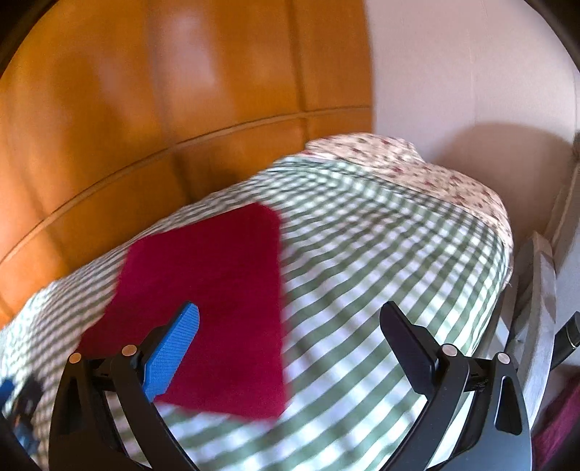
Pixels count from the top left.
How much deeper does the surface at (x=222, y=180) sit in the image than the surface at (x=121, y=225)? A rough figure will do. Something like 12 centimetres.
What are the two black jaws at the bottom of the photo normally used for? They are normally used for gripping and picking up objects.
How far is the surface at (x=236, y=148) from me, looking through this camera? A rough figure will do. It's about 54 centimetres away.
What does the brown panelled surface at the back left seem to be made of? It seems to be made of polished wood.
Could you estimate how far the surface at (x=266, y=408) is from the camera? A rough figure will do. Maybe 12 centimetres.
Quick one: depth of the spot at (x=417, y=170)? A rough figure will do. The spot at (x=417, y=170) sits about 53 centimetres away.
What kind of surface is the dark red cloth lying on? It is lying on a light-coloured fabric with dark green stripes, which looks like a bed sheet.
